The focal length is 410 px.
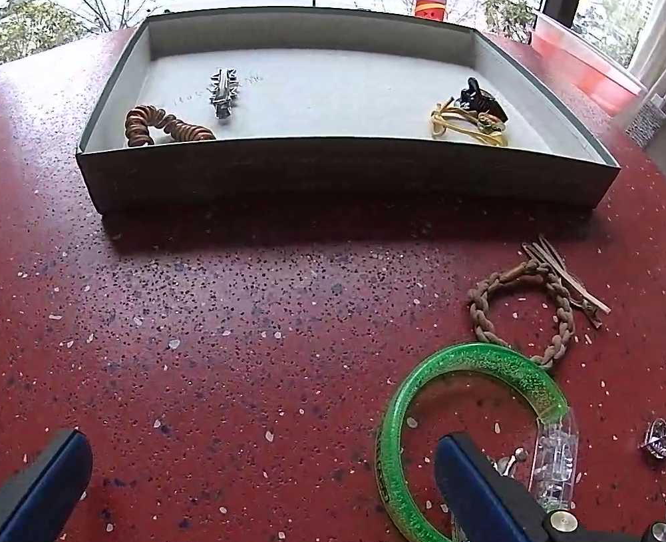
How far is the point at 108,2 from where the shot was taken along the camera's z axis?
2.999 metres

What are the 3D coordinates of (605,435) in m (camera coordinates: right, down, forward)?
(0.119, 0.063, 0.136)

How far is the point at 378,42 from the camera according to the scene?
1.040 ft

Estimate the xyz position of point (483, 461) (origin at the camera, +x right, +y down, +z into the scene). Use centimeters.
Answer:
(4.0, 4.7, 9.2)

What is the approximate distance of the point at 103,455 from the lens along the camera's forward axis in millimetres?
105

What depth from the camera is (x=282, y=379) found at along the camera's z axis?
0.132 meters

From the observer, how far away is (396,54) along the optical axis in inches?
12.73

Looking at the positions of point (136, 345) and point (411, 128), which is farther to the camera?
point (411, 128)

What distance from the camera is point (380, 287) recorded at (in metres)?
0.163

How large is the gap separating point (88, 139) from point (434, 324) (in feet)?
0.545

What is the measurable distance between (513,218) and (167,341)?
180 millimetres

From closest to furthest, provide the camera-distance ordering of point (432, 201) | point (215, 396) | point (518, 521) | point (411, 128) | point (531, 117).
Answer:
point (518, 521)
point (215, 396)
point (432, 201)
point (411, 128)
point (531, 117)

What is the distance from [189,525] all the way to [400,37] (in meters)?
0.372

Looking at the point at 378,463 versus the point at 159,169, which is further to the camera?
the point at 159,169

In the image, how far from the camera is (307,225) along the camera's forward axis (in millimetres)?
178

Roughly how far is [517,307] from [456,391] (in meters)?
0.054

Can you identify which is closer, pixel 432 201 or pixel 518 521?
pixel 518 521

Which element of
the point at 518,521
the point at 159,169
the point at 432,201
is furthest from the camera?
the point at 432,201

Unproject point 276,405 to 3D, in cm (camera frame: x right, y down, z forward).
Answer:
(-1.8, 4.3, 12.6)

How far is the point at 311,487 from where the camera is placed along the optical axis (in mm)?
111

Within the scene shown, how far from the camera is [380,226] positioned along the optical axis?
184mm

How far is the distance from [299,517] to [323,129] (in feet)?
0.631

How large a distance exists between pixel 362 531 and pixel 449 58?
37.0 cm
